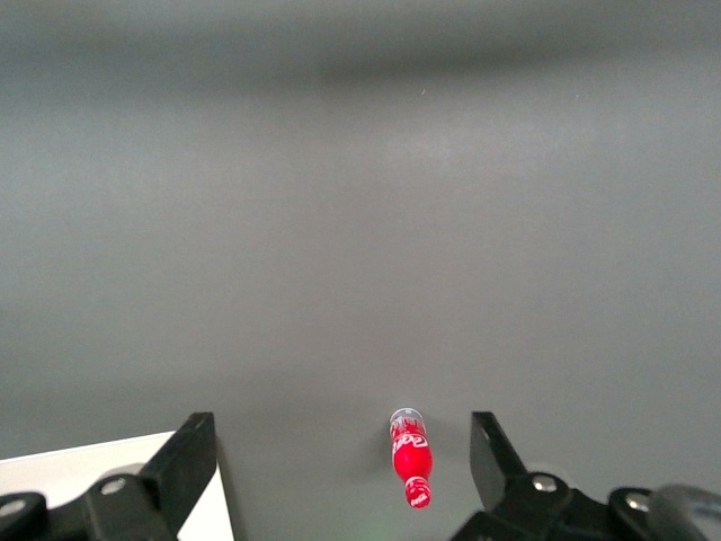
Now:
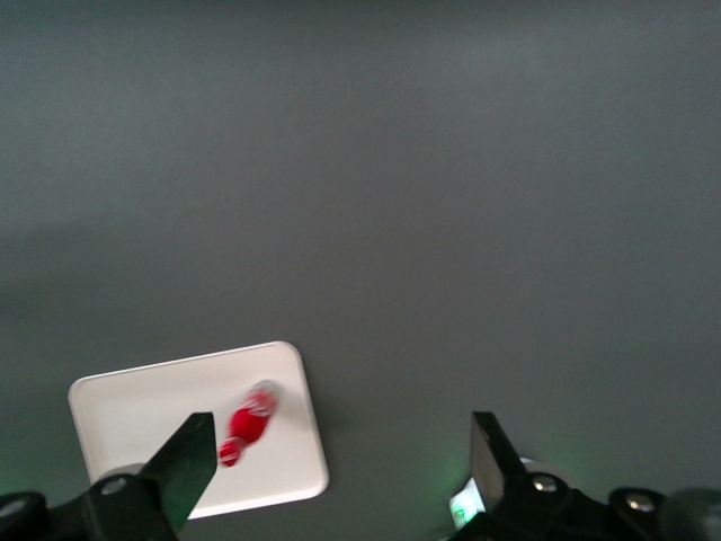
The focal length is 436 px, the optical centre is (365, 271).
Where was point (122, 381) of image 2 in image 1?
[37, 469]
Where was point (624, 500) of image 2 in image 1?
on the gripper
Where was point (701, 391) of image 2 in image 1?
hidden
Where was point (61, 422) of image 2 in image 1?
out of view
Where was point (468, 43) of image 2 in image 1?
[383, 151]
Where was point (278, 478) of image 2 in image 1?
out of view
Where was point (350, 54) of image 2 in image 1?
[271, 159]
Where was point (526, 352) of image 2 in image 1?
[445, 448]
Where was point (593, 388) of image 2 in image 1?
hidden
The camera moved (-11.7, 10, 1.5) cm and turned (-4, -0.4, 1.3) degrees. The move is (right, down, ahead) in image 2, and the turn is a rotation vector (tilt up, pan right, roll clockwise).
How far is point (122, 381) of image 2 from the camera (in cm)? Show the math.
Match in image 1: (37, 469)
Lens distortion: small
Corrected for the turn = (37, 469) rotated by (4, 0.4, -1.3) degrees = (55, 439)
Shift in x = 55 − 122 = -67 px
Pixels from centre = 55 − 365 = -310 px
Depth = (focal length × move right − pixels from centre × move ahead) ÷ shift = (436 × (-11.7) − (-310) × 1.5) ÷ (-67) = (-5101.2 − (-465)) ÷ (-67) = -4636.2 ÷ (-67) = 69.2 cm
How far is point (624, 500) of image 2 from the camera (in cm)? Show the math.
Match in image 1: it moves with the camera, so can't triangulate
Estimated depth ≈ 8.7 cm
